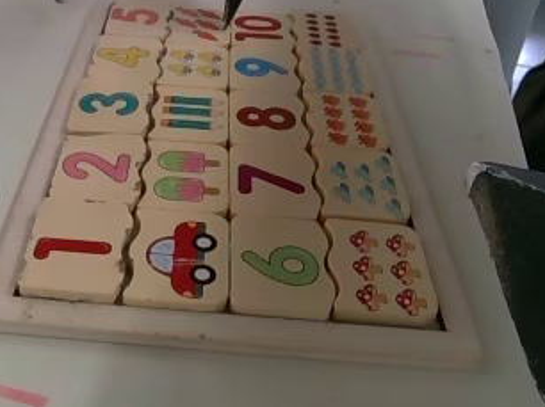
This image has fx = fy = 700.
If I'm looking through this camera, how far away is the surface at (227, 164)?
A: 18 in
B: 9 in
B

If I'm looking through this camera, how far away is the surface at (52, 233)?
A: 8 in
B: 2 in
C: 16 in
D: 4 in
A

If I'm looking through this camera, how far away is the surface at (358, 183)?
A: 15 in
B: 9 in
B

